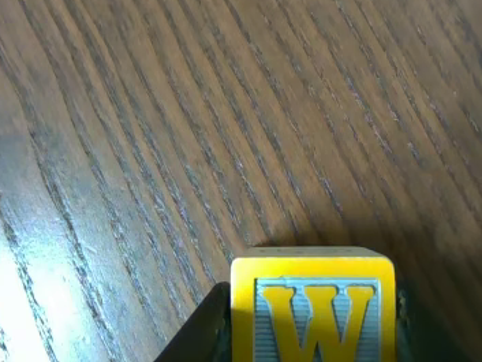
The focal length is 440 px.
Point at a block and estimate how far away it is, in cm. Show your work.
Location: (314, 357)
Opposite edges: (232, 326), (394, 325)
Size in the image = sqrt((394 - 232)**2 + (326 - 325)**2) = 162 px
Physical size ~ 3.0 cm
Depth = focal length * physical size / size in the image = 440 * 3.0 / 162 = 8.1 cm
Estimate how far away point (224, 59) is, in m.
0.117
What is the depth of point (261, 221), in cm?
11.3
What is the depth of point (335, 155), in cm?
11.6
